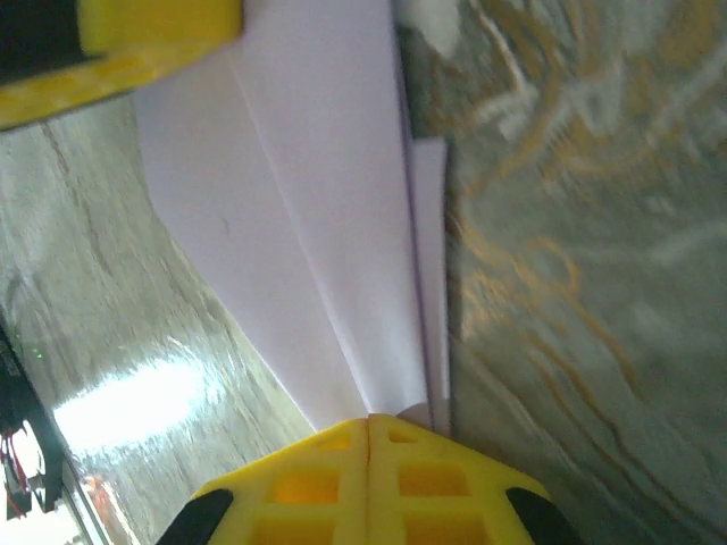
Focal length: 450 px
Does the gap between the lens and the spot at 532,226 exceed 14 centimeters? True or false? false
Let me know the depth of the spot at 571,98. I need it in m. roughly 0.061 meters
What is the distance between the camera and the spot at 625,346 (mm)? roughly 62 millimeters
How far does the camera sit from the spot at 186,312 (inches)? roughly 5.7 inches
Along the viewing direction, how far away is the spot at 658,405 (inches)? roughly 2.4 inches
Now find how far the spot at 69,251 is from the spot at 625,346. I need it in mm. roughly 234 millimeters
